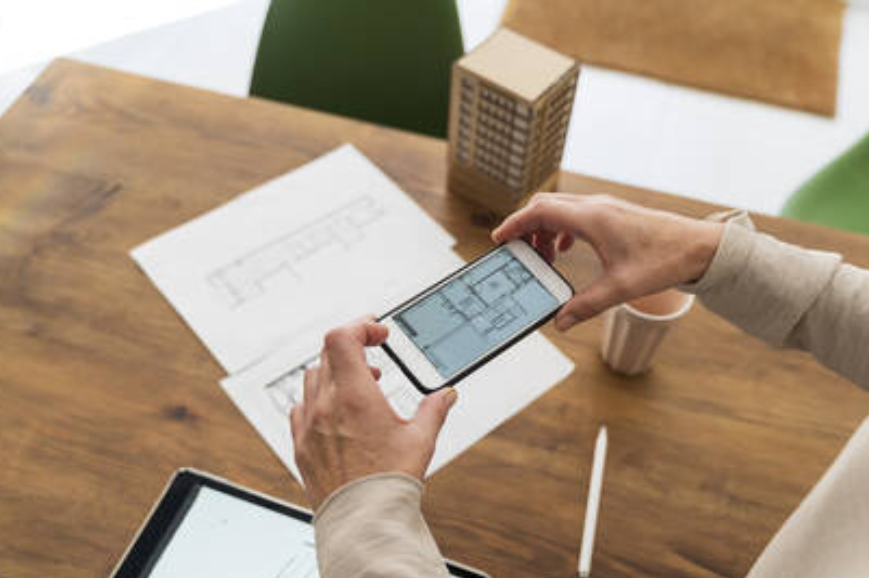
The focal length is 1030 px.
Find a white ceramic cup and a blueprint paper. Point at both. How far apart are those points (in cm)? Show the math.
White ceramic cup: pixel (640, 330), depth ≈ 78.8 cm
Blueprint paper: pixel (404, 399), depth ≈ 81.8 cm
Offset across the image ≈ 19.1 cm
Depth offset = 81.8 - 78.8 = 3.0 cm
Straight-line distance = √(offset across the image² + depth offset²) = √(19.1² + 3.0²) = 19.3 cm
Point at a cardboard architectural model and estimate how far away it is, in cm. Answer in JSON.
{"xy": [508, 120], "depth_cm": 82.8}
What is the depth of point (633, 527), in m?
0.775
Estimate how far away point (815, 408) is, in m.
0.834
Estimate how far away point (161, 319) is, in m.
0.845
